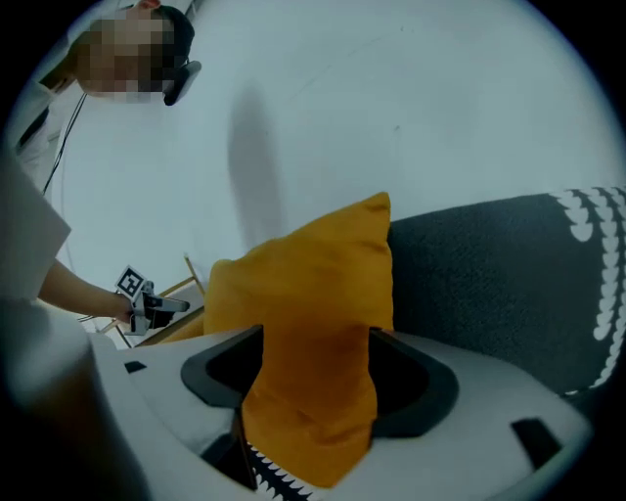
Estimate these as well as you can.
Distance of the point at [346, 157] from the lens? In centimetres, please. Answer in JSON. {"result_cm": 21.1}
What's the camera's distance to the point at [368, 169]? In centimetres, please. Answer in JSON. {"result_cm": 20.2}
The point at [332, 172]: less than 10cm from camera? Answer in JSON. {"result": false}
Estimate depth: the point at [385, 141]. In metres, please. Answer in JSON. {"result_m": 0.169}
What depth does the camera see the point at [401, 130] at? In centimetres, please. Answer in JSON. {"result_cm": 15.0}
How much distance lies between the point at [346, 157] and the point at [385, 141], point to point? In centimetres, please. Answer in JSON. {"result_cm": 6.5}
